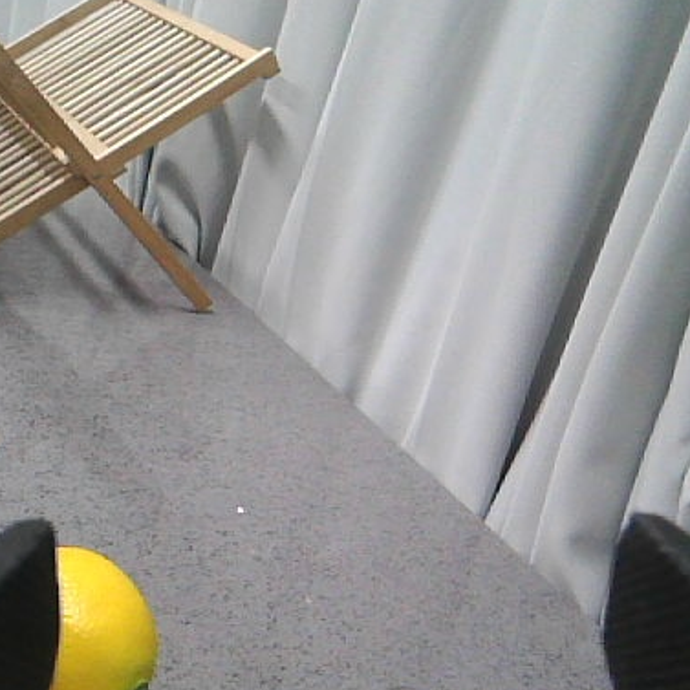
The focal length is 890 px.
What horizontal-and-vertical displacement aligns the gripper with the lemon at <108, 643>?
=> 0.097m to the left and 0.180m down.
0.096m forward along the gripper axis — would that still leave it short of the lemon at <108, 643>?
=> yep
